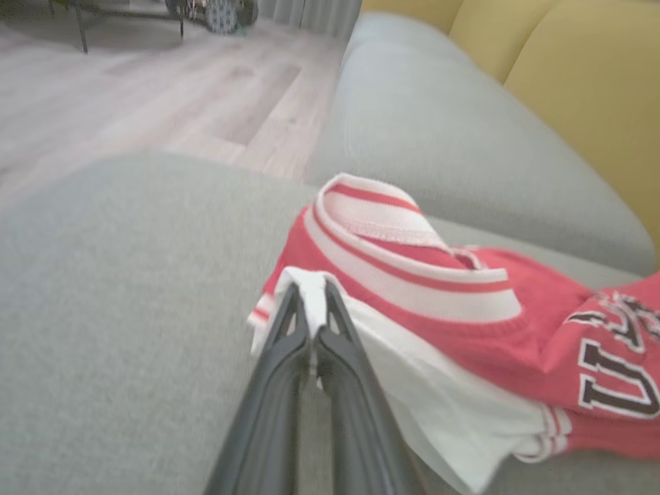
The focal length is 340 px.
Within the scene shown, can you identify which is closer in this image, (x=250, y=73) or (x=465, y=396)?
(x=465, y=396)

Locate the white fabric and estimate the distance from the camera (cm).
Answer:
(421,399), 12.1 cm

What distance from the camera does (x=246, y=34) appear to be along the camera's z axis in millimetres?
2395

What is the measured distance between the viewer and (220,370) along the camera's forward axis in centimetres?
17.1

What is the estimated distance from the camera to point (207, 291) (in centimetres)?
20.8

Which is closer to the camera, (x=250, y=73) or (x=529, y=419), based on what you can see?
(x=529, y=419)

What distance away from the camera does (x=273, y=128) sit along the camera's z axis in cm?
130.5

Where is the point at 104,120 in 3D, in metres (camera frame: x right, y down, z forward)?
(-0.731, -0.414, 1.056)

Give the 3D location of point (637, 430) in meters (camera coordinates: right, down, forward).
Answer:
(0.149, 0.088, 0.159)

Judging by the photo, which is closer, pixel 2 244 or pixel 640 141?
pixel 2 244

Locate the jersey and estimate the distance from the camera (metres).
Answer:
[557,344], 0.142 metres

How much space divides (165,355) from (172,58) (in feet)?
6.28

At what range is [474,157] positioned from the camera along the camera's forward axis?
0.55m

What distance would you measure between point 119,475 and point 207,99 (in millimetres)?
1492

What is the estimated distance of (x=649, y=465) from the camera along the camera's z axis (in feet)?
0.60

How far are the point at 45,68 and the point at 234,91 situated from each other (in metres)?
0.74

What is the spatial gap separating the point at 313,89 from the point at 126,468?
74.56 inches

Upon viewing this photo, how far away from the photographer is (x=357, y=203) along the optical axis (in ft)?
0.43

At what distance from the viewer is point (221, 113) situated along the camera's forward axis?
1.30m
